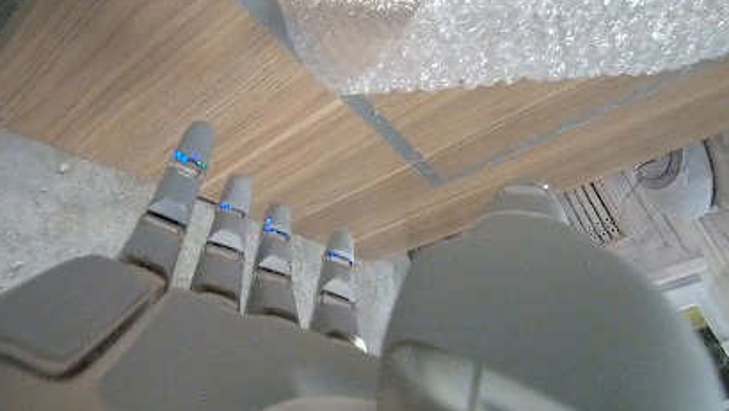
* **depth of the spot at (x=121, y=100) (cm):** 27.7
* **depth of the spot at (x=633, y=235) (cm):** 72.2
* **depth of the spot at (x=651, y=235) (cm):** 71.4
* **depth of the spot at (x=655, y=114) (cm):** 57.7
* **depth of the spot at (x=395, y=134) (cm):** 43.1
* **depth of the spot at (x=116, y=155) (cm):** 32.4
